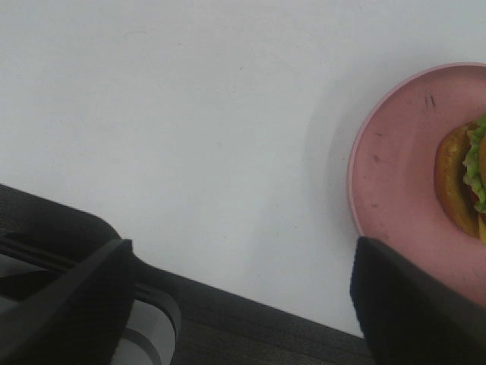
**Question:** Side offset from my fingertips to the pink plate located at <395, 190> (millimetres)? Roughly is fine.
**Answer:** right by 128 mm

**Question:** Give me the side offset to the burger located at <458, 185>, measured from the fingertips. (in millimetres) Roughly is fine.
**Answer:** right by 174 mm

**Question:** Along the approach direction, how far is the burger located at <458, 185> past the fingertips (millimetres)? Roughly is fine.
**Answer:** 172 mm

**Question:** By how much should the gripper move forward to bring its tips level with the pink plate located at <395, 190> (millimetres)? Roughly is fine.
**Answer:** 180 mm

